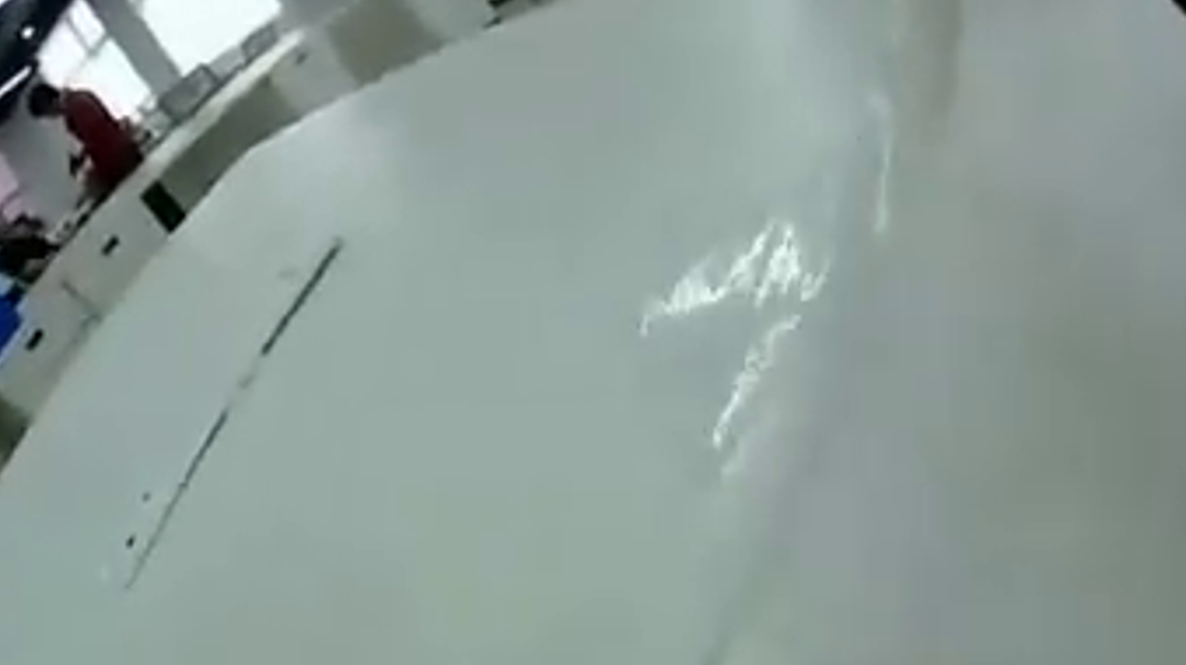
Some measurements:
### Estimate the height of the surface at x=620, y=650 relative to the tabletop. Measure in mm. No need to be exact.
The surface at x=620, y=650 is 0 millimeters above the tabletop.

